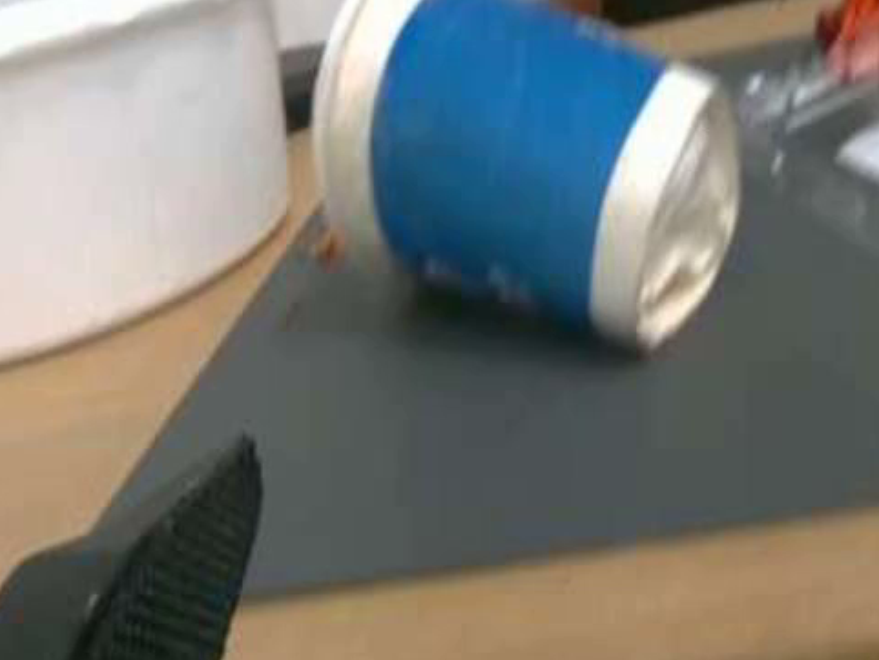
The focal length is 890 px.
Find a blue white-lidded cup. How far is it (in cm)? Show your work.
Pixel: (520, 168)
Opposite edges: (320, 76), (739, 206)
Span in the image = √((739 − 320)² + (206 − 76)²) = 439 px
Actual span ≈ 13.3 cm
Depth = focal length × actual span ÷ span in the image = 890 × 13.3 ÷ 439 = 27.0 cm
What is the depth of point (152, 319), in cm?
35.9
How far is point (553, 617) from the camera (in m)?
0.18
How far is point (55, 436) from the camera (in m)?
0.29
